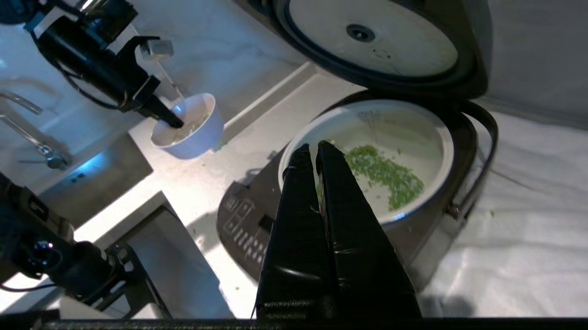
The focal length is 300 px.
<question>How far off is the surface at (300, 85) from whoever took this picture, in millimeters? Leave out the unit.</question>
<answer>940</answer>
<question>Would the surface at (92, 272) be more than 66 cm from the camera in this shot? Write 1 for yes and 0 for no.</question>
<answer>0</answer>
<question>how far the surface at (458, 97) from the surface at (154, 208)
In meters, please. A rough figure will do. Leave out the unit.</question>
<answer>0.79</answer>
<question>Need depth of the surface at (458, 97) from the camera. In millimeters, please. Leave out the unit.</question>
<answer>419</answer>
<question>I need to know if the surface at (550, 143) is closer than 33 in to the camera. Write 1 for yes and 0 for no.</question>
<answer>1</answer>
